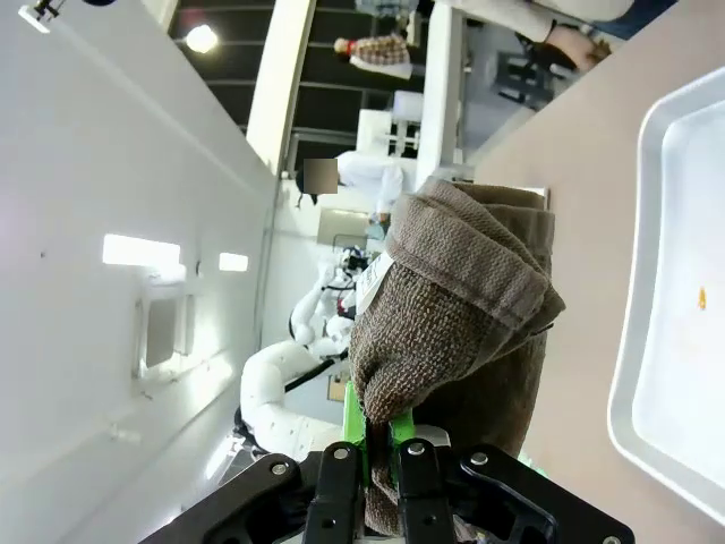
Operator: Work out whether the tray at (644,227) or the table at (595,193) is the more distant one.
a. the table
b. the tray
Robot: a.
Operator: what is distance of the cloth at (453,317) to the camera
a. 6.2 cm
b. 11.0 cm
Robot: b.
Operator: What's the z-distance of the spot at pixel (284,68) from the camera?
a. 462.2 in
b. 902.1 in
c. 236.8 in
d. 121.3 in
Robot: c.
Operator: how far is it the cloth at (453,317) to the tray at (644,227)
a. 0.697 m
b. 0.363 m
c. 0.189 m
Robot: b.
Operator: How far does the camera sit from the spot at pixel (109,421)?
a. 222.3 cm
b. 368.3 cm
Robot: a.
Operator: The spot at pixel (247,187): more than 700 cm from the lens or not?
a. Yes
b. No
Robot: b.
